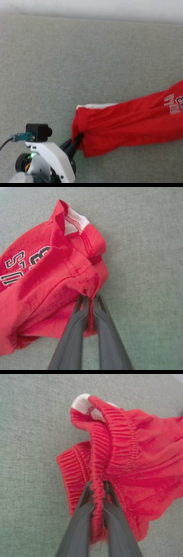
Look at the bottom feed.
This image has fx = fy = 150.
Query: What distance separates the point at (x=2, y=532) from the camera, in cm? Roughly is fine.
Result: The camera is 10 centimeters from the point at (x=2, y=532).
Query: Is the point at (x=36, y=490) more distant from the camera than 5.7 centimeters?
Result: yes
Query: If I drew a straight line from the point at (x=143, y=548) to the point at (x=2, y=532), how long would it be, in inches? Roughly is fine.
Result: Close to 5 inches.
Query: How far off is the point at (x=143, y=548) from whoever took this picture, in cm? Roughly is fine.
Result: About 16 centimeters from the camera.
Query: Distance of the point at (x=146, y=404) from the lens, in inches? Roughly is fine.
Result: It's roughly 8 inches from the lens.
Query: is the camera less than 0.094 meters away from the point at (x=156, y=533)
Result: no
